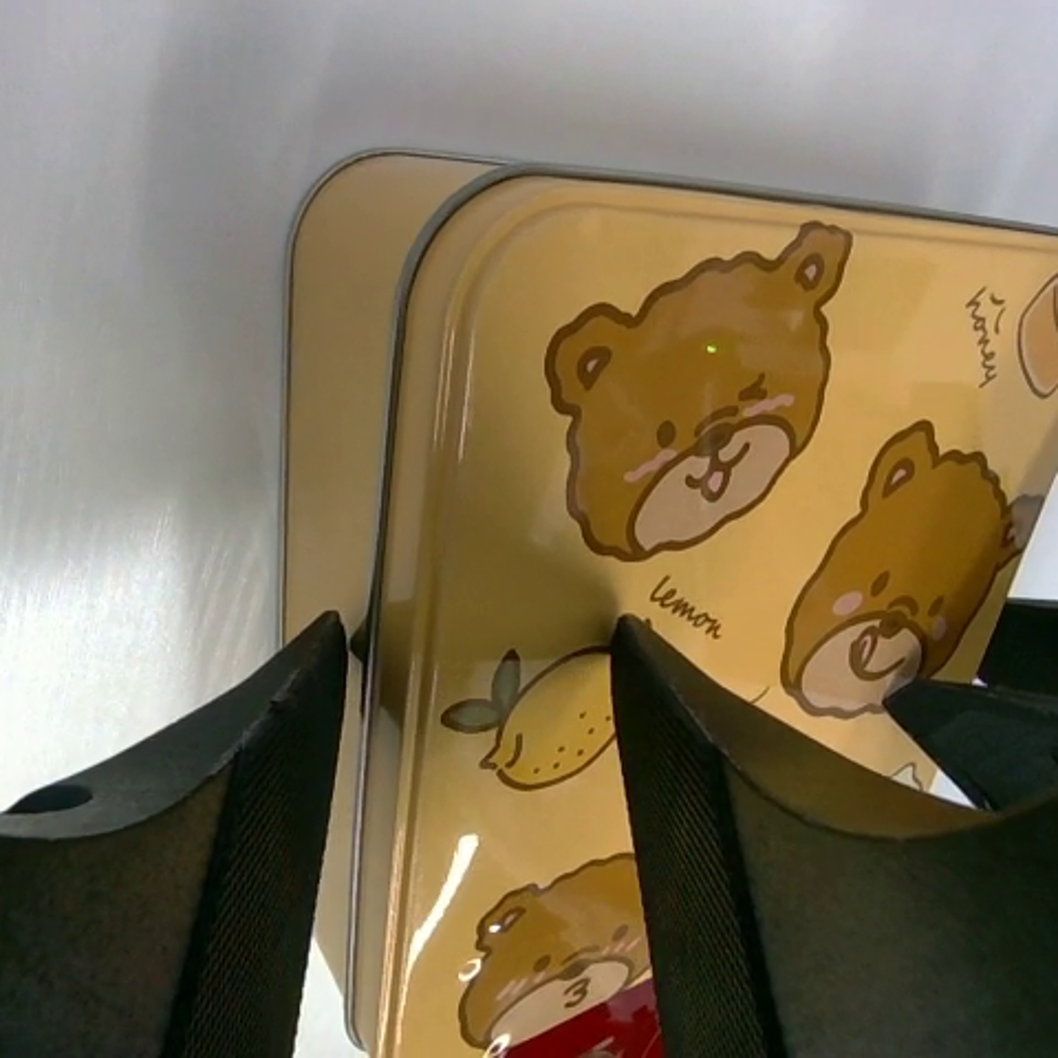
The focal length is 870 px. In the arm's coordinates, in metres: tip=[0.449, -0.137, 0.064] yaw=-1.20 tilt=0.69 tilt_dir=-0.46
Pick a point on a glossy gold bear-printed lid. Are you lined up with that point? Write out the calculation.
Glossy gold bear-printed lid: pixel (765, 428)
Going straight down, the gripper lands at: (476, 639)
Error right in the picture ≈ 0.051 m
Error up in the picture ≈ 0.034 m
Picture right, in the arm's axes = (cos(yaw), sin(yaw)) = (cos(-1.20), sin(-1.20)) = (0.362, -0.932)
Picture up, in the arm's axes = (-sin(yaw), cos(yaw)) = (0.932, 0.362)
Move = error right · picture right + error up · picture up = 0.051 · (0.362, -0.932) + 0.034 · (0.932, 0.362) = (0.050, -0.035) m
Target = tip + move = (0.449, -0.137) + (0.050, -0.035) = (0.499, -0.172) m
Distance to move = √(0.050² + (-0.035)²) = 0.061 m
Lined up (within 0.02 m)? 0.061 ≥ 0.02, so no
